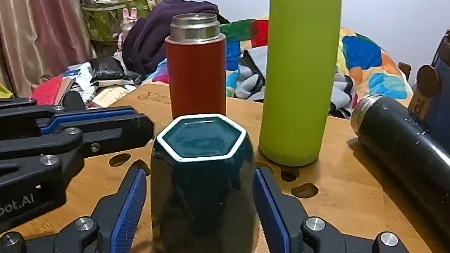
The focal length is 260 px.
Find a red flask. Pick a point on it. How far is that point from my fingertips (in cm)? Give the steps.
Where the fingertips would meet: at (198, 182), depth: about 12.9 cm
Red flask: at (196, 71), depth: about 24.5 cm
Forward = object depth - fingertip depth = 24.5 - 12.9 = 11.6 cm
Right of the fingertips: about -0.1 cm
Down from the fingertips: about -7.3 cm
Straight-line distance = sqrt(forward^2 + right^2 + down^2) = sqrt(11.6^2 + (-0.1)^2 + (-7.3)^2) = 13.7 cm
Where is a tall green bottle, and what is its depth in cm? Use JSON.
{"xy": [298, 71], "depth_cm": 19.7}
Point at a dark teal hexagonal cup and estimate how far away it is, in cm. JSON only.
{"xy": [203, 201], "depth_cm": 11.8}
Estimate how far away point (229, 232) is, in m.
0.128
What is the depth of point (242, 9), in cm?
183.8
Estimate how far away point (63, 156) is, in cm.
9.3
